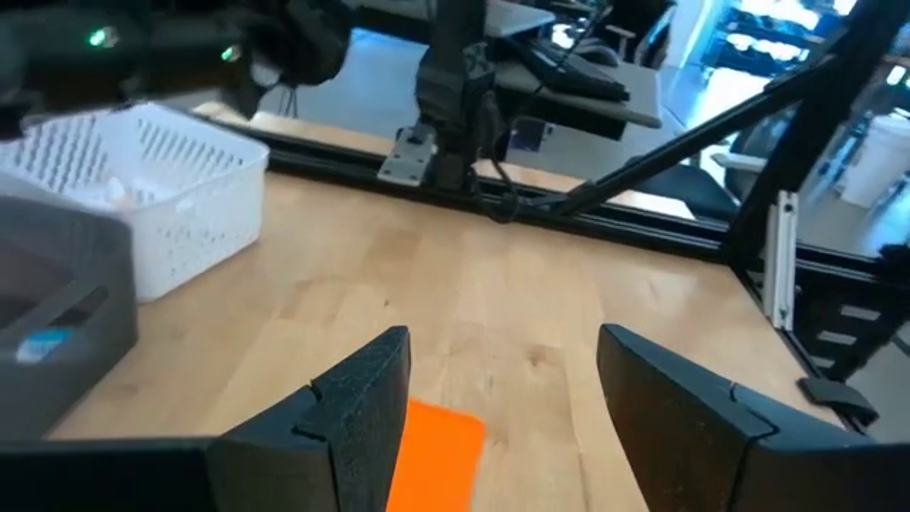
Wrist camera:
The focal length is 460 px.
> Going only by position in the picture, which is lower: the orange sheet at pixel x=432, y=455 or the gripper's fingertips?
The orange sheet at pixel x=432, y=455 is lower in the picture.
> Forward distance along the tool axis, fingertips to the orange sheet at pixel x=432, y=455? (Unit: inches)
The orange sheet at pixel x=432, y=455: 5 in.
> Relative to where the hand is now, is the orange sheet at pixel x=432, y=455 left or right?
It's left for the orange sheet at pixel x=432, y=455.
